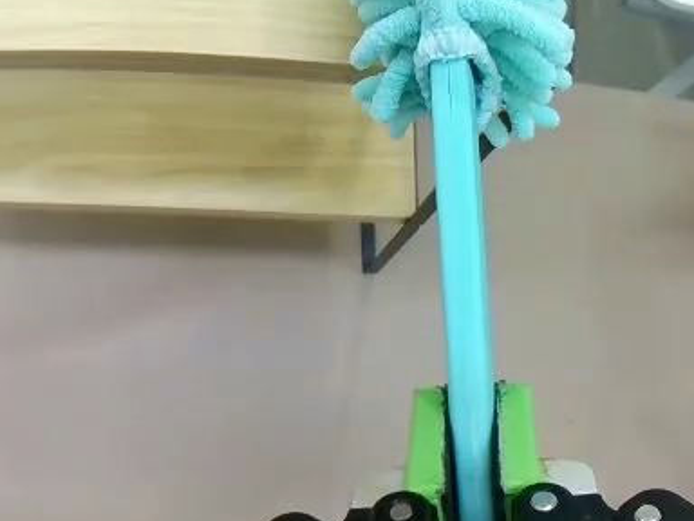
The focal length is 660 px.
<question>How far from the spot at (x=644, y=516) is the spot at (x=4, y=272)? Give it in mm. A rough figure will do. Digits only.</question>
<answer>535</answer>
<question>Using depth, how far is the spot at (x=226, y=13) from the spot at (x=181, y=15)? Give it in mm. A rough figure will do. Digits only.</question>
<answer>16</answer>
<question>If you measured from the camera, would the spot at (x=618, y=67) or the spot at (x=150, y=104) be closer?</question>
<answer>spot at (x=150, y=104)</answer>
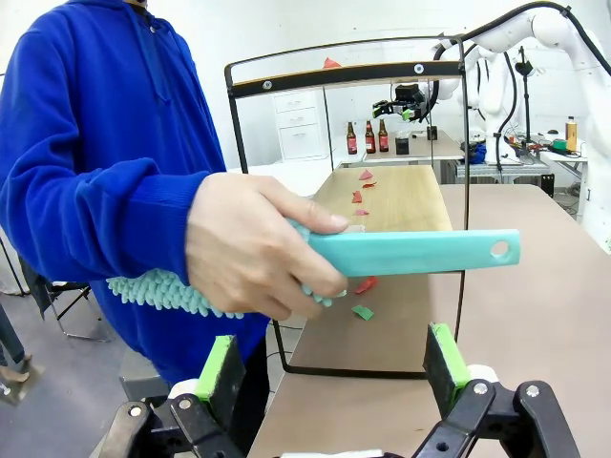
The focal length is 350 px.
<question>How far from the spot at (x=306, y=31) is the duster handle at (x=421, y=253)? Give it in mm. A rough figure will do. Digits only.</question>
<answer>3606</answer>
<question>Using depth, how far is the spot at (x=545, y=165) from the spot at (x=75, y=411)? Give it in mm. A rough figure will do. Digits only.</question>
<answer>3074</answer>
<question>If you measured from the camera, would the spot at (x=552, y=334) or the duster handle at (x=421, y=253) be closer?</question>
<answer>duster handle at (x=421, y=253)</answer>
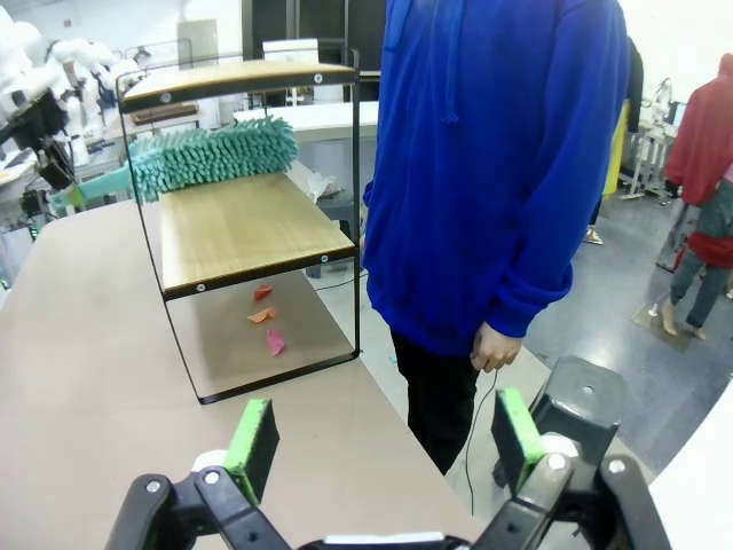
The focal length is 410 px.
<question>How far from the blue hoodie at (x=504, y=173) is the spot at (x=172, y=172)? Give it in mm. A rough figure will do. Digits only.</question>
<answer>483</answer>
<question>Using depth, how far is the spot at (x=477, y=441) from the spot at (x=353, y=434)? Give it in mm. A rough figure will do. Digits only.</question>
<answer>1082</answer>
<question>If you measured from the camera, would the blue hoodie at (x=504, y=173) or the spot at (x=172, y=172) be closer?</question>
<answer>blue hoodie at (x=504, y=173)</answer>
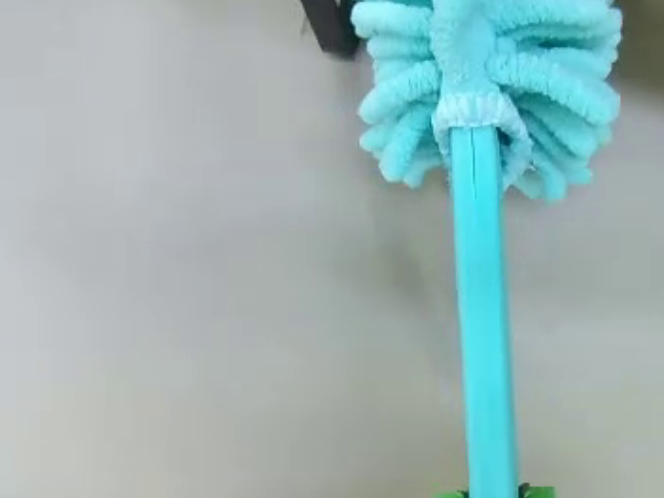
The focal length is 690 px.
<question>How far from the fluffy teal duster at (x=479, y=36) is the spot at (x=48, y=197)? Give it in mm. A rough figure will do. Digits only.</question>
<answer>193</answer>
<question>Using depth, how far is the spot at (x=57, y=267) from the spot at (x=46, y=74)? Give it in mm. A rough figure will do. Digits only.</question>
<answer>81</answer>
<question>If you measured from the camera, would the spot at (x=57, y=267) or the fluffy teal duster at (x=479, y=36) be closer?</question>
<answer>fluffy teal duster at (x=479, y=36)</answer>
